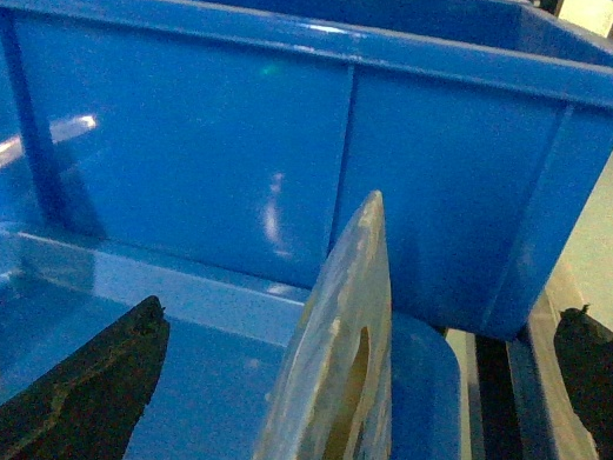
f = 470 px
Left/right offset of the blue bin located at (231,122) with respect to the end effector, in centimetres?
Left: 5.8cm.
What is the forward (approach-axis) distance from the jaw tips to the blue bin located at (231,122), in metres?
0.158m.
